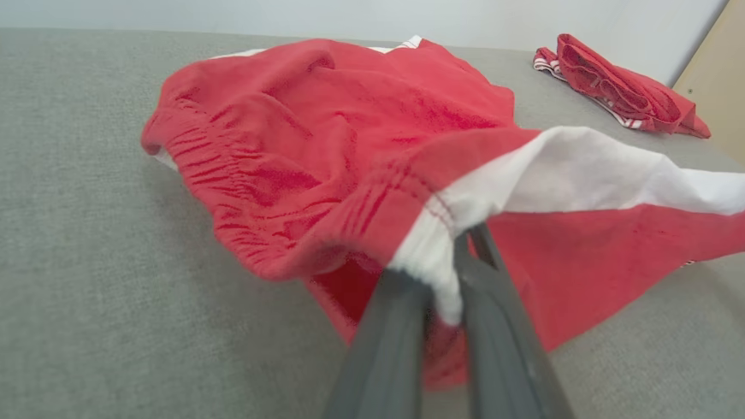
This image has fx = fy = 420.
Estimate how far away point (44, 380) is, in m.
0.12
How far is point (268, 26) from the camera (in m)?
0.53
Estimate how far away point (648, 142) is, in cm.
41.4
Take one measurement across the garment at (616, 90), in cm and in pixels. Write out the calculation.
True span ≈ 23.1 cm
Edge pixels: (539, 49), (704, 138)
Span in the image = √((704 - 539)² + (138 - 49)²) = 187 px
